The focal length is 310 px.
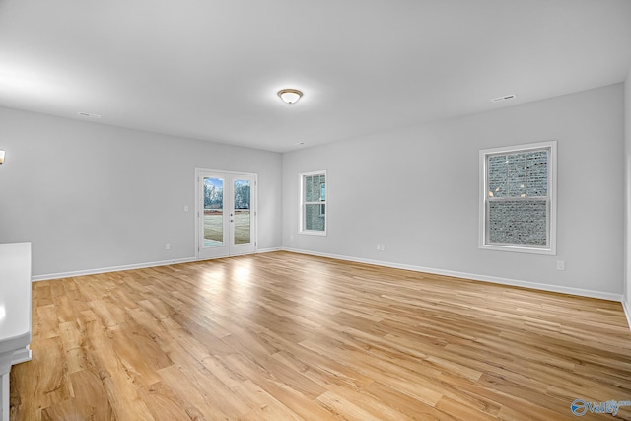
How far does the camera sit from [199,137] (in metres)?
6.50

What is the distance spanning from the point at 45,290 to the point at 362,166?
558cm

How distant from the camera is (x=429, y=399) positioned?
73.7 inches

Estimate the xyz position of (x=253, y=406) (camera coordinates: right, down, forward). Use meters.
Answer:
(-0.36, 1.14, 1.80)

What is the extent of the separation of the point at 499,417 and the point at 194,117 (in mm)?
5250

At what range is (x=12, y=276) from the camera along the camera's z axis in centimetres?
150

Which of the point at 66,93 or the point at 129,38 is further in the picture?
the point at 66,93

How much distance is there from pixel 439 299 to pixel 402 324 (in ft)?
3.61

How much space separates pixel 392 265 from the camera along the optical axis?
19.5 ft

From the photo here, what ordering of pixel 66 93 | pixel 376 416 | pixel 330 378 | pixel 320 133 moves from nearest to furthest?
pixel 376 416, pixel 330 378, pixel 66 93, pixel 320 133

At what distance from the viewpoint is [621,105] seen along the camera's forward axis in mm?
3750

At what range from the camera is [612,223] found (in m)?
3.83

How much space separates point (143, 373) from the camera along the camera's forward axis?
2.16m

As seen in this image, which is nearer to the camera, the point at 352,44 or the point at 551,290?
the point at 352,44

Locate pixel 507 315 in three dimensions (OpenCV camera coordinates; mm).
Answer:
(2058, 1122, 3330)

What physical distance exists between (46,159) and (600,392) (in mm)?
7044

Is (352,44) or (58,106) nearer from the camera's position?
(352,44)

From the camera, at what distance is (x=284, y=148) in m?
7.70

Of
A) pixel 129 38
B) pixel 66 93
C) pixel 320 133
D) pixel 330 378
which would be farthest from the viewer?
pixel 320 133

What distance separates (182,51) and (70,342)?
279cm

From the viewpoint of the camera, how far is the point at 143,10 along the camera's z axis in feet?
7.63

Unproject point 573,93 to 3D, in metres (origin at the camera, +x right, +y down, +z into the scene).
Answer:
(3.37, -1.53, 4.05)

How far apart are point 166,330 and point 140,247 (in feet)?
11.8
